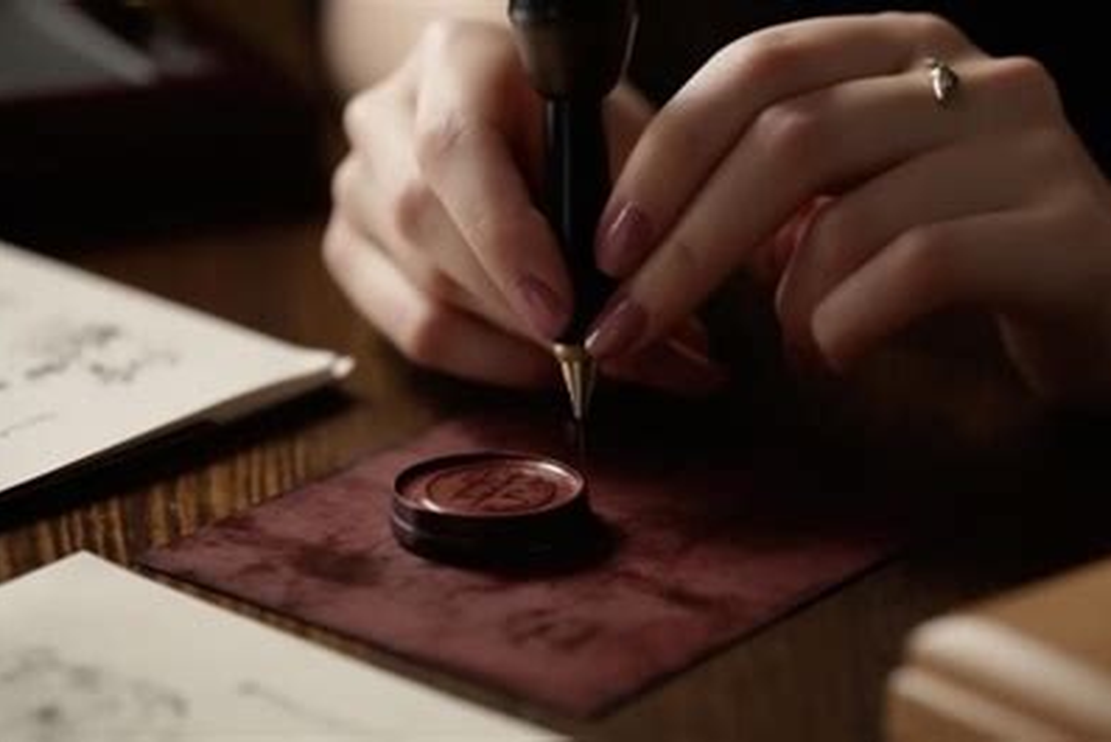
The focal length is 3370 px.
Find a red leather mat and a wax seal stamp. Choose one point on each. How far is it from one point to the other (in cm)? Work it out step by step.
Red leather mat: at (586, 617), depth ≈ 57.1 cm
Wax seal stamp: at (493, 511), depth ≈ 59.8 cm
Gap across the image ≈ 2.4 cm
Depth gap = 59.8 − 57.1 = 2.7 cm
Distance = √(gap across the image² + depth gap²) = √(2.4² + 2.7²) = 3.6 cm
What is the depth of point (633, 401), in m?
0.68
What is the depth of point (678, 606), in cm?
57.7
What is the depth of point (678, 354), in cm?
67.3
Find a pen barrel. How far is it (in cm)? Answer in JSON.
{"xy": [577, 200], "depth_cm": 62.3}
